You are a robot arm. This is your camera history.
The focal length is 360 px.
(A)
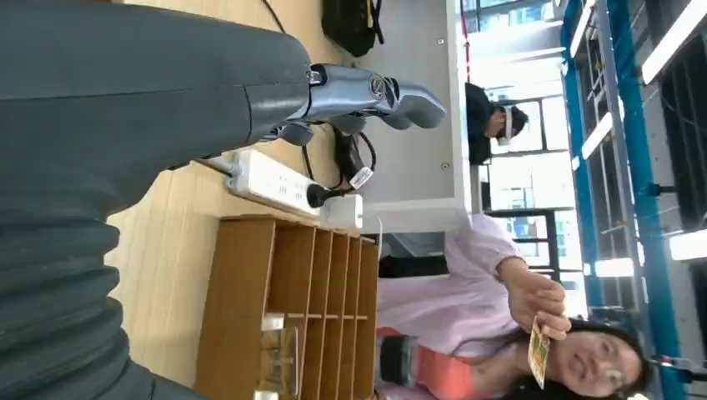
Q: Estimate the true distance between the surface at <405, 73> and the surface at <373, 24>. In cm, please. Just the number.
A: 11.0
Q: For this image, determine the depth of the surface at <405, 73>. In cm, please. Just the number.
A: 71.5
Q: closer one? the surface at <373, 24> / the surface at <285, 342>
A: surface at <285, 342>
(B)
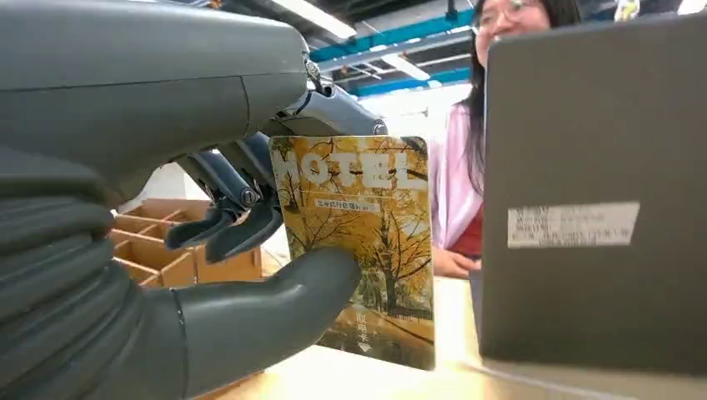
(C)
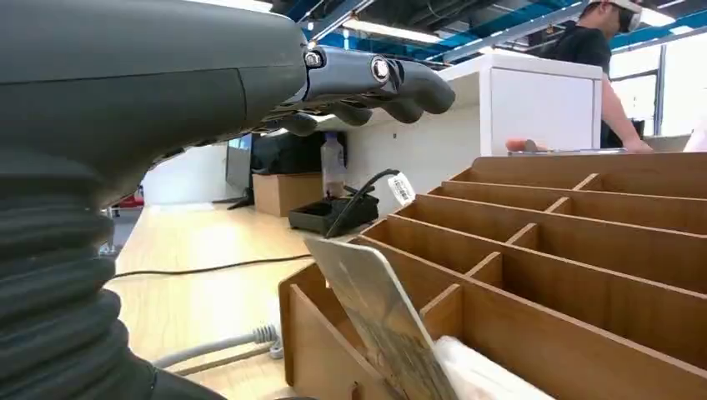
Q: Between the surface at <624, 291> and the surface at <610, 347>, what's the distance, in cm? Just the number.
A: 2.5
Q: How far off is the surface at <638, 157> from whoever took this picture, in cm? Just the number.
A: 16.3
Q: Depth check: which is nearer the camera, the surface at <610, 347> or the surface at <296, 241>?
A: surface at <610, 347>
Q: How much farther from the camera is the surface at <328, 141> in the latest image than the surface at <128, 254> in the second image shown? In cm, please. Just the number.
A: 50.3
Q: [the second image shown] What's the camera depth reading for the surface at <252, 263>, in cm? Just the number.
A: 28.6
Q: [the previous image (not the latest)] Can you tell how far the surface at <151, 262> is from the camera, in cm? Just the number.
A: 28.1
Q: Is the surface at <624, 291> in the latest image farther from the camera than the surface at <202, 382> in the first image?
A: No.
